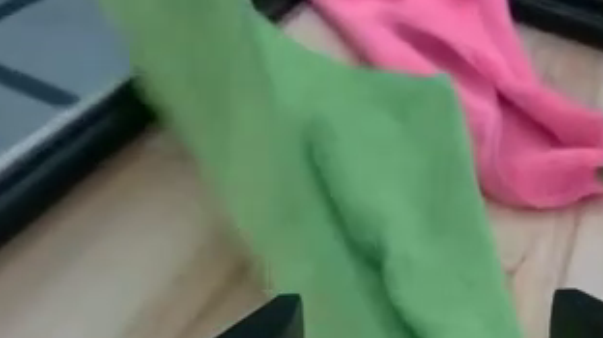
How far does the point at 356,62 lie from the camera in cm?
44.9

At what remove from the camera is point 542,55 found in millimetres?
488

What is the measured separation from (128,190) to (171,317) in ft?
0.276

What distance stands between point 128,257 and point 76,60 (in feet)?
5.935

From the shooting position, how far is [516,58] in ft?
1.464

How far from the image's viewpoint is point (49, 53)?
199.2 centimetres

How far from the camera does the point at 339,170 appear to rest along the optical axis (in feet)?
1.097

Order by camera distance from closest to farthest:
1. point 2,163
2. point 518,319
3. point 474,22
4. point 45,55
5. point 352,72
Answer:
point 518,319 → point 2,163 → point 352,72 → point 474,22 → point 45,55

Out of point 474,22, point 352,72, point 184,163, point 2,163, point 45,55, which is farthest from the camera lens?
point 45,55

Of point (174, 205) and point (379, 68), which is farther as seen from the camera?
point (379, 68)

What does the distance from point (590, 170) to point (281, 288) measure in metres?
0.199

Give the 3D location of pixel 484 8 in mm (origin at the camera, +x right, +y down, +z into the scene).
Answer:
(146, -127, 494)

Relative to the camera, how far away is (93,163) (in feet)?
1.106

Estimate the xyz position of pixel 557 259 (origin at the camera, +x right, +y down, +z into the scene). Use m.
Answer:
(0.136, 0.048, 0.318)

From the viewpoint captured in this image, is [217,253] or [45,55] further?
[45,55]

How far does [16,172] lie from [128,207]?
0.052 meters

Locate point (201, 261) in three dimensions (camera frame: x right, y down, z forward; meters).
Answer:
(-0.046, 0.044, 0.298)

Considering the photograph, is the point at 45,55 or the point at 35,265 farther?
the point at 45,55

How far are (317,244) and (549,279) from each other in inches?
4.84

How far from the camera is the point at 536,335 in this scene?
11.02 inches

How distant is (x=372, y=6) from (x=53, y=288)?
31.3cm

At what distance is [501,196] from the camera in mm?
348

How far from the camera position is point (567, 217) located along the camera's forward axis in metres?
0.345
